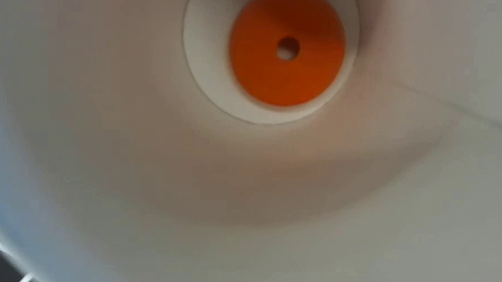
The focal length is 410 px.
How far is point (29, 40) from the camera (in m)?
0.060
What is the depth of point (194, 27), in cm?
13.7
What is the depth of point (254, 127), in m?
0.142
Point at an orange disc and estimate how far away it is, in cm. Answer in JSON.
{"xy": [288, 31], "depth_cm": 13.4}
